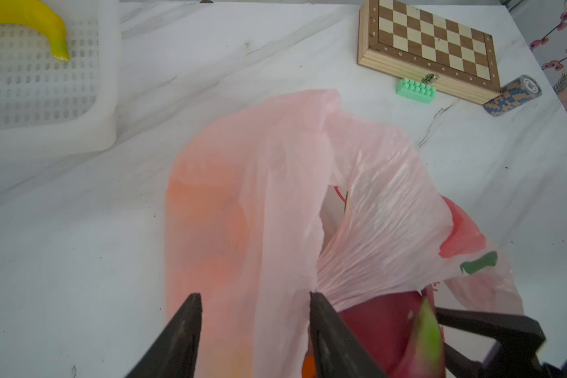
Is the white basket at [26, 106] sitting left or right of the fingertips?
Left!
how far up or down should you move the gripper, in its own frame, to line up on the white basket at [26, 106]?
Target offset 45 mm up.
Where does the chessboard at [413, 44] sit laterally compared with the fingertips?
Approximately 251 mm to the right.
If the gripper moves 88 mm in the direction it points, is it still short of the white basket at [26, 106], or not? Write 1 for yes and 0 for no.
1
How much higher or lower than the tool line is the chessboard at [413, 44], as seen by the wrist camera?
Move 110 mm up.
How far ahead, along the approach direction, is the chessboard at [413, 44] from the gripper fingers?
About 348 mm along the axis.
